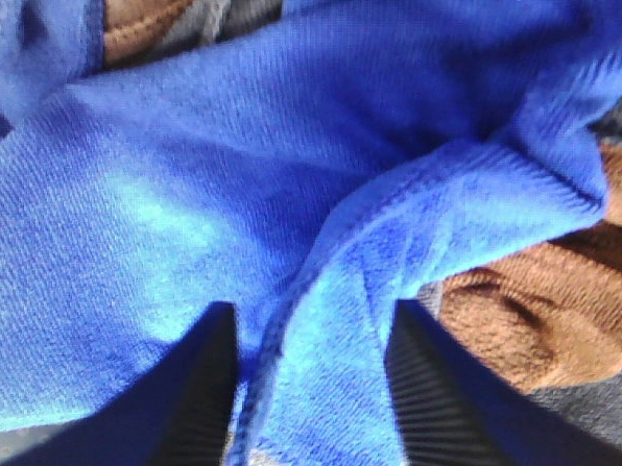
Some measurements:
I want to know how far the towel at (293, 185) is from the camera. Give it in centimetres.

about 14.5 cm

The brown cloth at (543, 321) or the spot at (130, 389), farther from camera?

the brown cloth at (543, 321)

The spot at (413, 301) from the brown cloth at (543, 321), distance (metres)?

about 0.069 m

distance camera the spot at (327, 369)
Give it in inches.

about 6.3 in

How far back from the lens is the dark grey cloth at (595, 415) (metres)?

about 0.166 m

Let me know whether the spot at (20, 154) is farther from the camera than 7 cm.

yes

